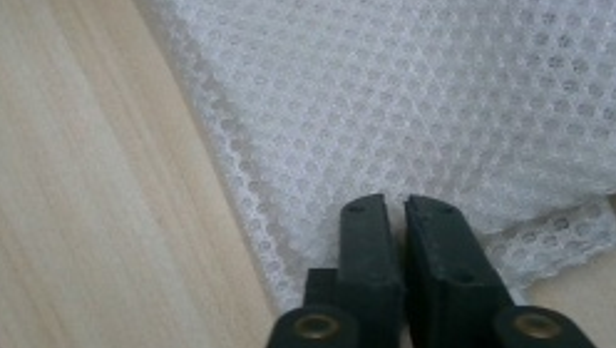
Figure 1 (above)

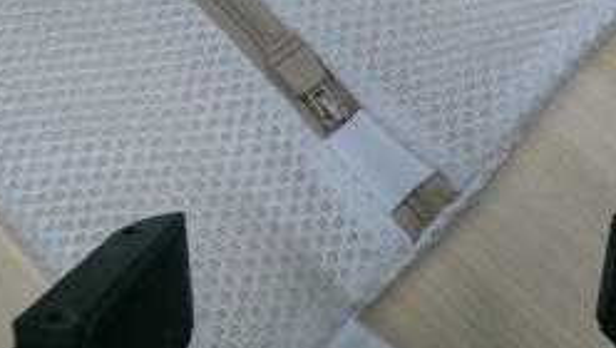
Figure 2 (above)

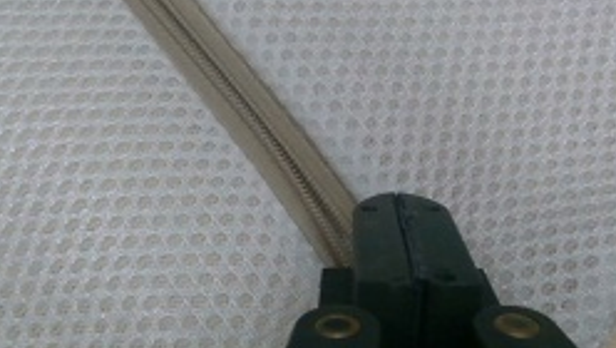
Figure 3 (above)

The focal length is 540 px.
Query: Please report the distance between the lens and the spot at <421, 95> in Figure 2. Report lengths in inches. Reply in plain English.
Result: Somewhere near 5.5 inches.
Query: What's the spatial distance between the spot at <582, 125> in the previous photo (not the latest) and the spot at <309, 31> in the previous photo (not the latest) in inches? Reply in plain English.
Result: approx 3.0 inches
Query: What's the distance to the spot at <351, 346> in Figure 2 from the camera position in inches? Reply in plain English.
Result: Looks like 5.0 inches.
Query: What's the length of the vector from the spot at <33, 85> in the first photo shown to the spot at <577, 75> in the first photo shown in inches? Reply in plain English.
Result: Roughly 4.7 inches.
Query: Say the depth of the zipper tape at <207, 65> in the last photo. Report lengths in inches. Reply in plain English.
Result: Roughly 5.0 inches.
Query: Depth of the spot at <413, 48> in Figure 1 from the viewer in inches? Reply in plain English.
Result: It's roughly 4.3 inches from the lens.
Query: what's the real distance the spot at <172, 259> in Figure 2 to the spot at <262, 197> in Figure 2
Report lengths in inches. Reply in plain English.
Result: 2.0 inches
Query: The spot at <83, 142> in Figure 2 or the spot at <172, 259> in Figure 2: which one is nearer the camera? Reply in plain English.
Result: It looks like the spot at <172, 259> in Figure 2 is nearer.
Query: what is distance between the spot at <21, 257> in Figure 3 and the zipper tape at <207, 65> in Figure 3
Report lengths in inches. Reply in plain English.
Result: 2.2 inches or so.
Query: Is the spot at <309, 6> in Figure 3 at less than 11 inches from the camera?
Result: Yes
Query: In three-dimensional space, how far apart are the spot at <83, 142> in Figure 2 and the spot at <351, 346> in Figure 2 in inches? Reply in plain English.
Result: Straight line: 3.4 inches.
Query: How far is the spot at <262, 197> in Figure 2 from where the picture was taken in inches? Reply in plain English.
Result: 5.4 inches, roughly.
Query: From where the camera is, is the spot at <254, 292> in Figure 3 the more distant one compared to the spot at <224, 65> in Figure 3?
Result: No
